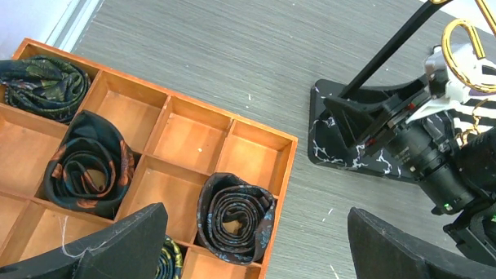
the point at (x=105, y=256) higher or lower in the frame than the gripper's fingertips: lower
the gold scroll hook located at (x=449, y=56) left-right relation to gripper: right
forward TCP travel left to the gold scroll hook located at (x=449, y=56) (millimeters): 172
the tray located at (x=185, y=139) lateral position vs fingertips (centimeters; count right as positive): -10
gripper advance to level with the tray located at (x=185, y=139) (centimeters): 23
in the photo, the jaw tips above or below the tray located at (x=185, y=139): below
